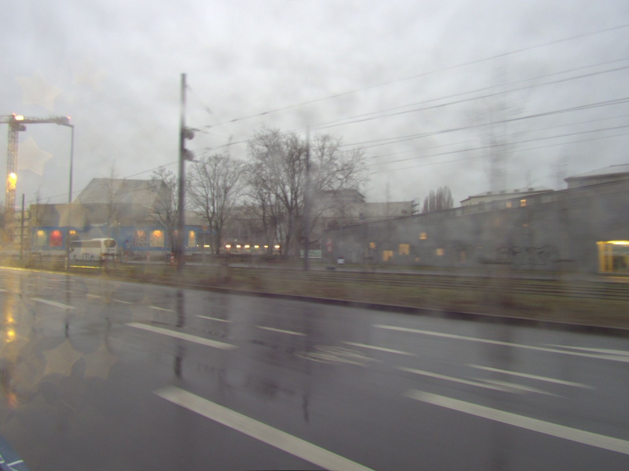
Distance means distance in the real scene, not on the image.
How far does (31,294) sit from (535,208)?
37830 millimetres

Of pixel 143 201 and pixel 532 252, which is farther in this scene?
pixel 143 201

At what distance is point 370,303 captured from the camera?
10388 millimetres

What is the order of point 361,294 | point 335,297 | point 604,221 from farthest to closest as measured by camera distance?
1. point 604,221
2. point 361,294
3. point 335,297

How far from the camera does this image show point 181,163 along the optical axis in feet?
62.2

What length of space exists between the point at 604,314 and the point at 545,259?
30.2 meters

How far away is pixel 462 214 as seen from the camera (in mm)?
40531

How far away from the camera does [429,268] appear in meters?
42.5

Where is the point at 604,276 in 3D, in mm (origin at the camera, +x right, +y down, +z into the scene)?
(23306, 3228, 32882)

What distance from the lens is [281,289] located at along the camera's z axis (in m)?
14.9

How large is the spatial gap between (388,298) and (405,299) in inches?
20.1

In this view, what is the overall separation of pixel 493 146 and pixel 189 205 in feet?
173

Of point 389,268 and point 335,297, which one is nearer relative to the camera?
point 335,297

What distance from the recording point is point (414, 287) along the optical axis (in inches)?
618

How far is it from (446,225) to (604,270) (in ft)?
44.4

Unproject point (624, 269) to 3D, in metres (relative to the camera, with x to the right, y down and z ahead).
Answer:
(24.24, 2.61, 32.10)

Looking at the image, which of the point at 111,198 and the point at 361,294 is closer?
the point at 361,294

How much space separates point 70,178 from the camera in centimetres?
2312

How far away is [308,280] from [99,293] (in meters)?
11.4

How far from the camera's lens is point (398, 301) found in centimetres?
1083

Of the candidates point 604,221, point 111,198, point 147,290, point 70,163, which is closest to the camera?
point 147,290

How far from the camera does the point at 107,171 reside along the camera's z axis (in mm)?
21288

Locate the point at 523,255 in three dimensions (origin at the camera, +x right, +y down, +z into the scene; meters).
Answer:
(18.93, 1.80, 36.77)
